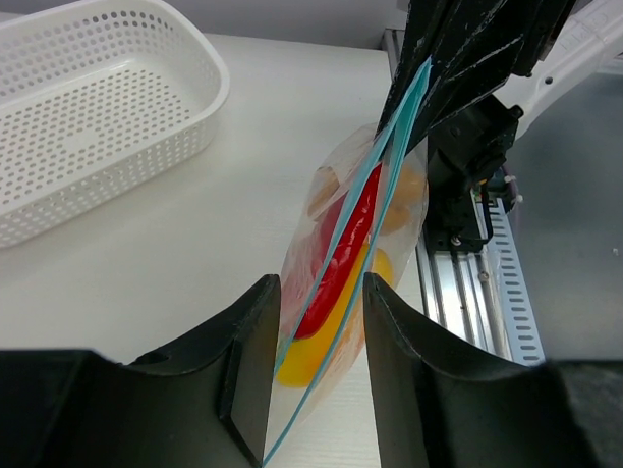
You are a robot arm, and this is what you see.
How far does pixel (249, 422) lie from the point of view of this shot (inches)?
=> I'd estimate 3.5 in.
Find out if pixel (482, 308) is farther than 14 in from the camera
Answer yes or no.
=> yes
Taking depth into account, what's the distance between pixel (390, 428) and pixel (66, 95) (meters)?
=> Approximately 0.593 m.
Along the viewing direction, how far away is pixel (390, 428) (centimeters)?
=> It's about 8.8 cm away.
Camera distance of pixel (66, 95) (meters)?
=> That's 0.520 m.
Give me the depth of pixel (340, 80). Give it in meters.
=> Maybe 0.596 m.
